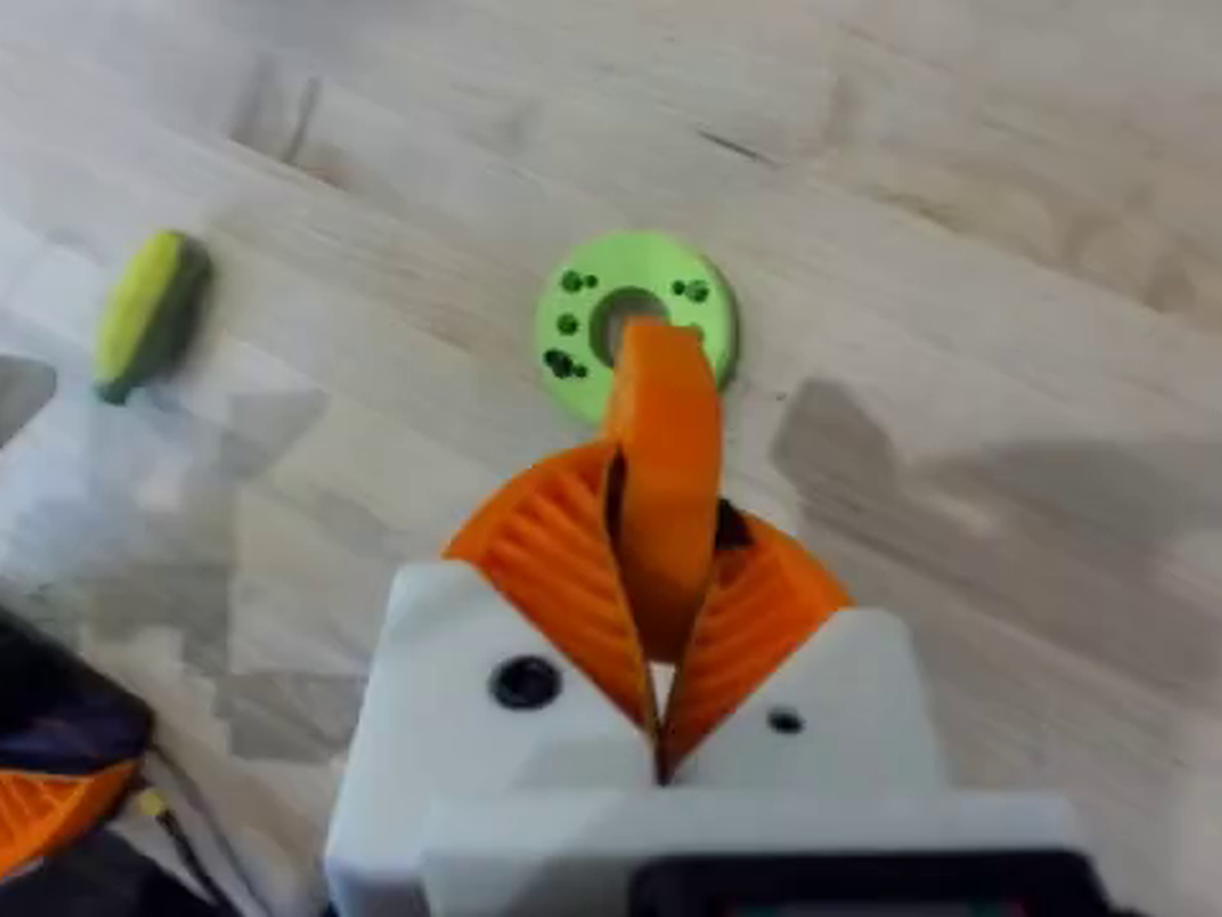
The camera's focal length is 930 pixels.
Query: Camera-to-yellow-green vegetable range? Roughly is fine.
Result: 0.46 meters
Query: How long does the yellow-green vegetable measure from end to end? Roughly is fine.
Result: 0.09 meters
